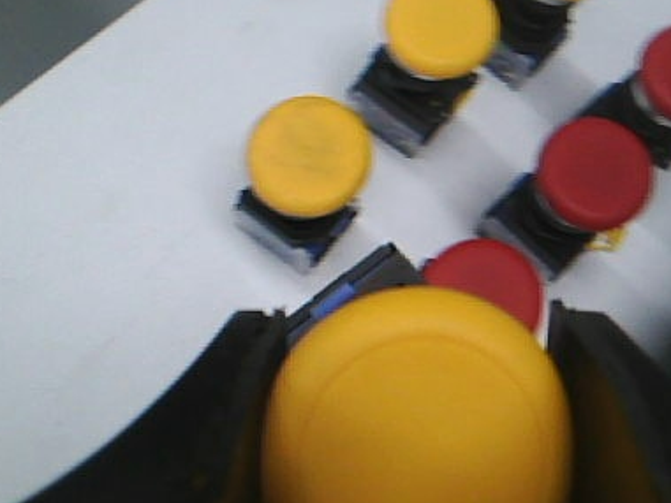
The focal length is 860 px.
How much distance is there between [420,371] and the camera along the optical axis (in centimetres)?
10.6

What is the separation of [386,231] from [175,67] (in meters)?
0.10

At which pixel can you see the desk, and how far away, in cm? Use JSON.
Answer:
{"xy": [58, 229], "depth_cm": 31.7}

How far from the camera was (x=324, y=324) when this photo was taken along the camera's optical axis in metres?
0.11

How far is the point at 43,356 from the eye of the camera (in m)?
0.31

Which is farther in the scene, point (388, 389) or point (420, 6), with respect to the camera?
point (420, 6)

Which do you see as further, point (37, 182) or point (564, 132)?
point (37, 182)

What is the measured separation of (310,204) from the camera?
25.2 cm

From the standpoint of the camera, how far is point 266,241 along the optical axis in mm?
313

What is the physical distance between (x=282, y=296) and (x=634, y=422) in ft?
0.78

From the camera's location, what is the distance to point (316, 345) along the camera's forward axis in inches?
4.35

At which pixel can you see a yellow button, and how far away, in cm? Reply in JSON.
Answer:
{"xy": [414, 454], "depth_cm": 10.4}

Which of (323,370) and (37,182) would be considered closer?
(323,370)

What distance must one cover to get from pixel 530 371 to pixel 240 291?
219 mm

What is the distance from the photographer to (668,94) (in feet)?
0.89

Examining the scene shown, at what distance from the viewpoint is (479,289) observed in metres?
0.25

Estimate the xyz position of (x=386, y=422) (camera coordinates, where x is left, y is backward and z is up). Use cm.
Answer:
(-0.6, -10.5, -2.0)

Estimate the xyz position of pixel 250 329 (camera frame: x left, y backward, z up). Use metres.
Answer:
(0.011, -0.115, -0.010)
